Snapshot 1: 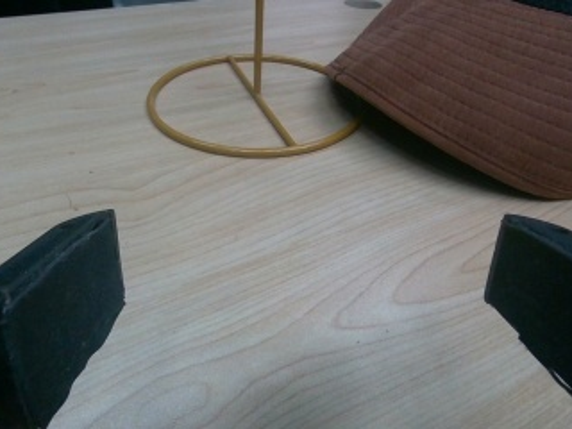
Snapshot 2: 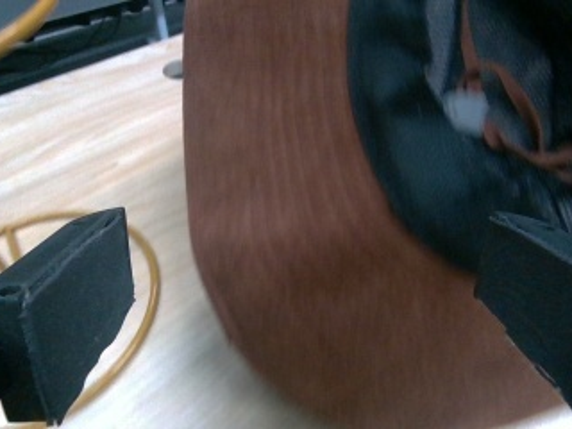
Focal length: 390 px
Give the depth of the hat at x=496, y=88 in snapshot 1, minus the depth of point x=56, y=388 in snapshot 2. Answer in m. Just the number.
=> 0.149
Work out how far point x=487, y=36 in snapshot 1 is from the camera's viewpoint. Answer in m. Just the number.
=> 0.223
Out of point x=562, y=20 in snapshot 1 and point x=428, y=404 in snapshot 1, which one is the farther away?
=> point x=562, y=20 in snapshot 1
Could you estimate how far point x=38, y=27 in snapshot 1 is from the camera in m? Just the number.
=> 0.391
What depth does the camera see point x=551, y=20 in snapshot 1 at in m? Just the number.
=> 0.215
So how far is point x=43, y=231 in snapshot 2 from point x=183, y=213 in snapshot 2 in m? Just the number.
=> 0.104
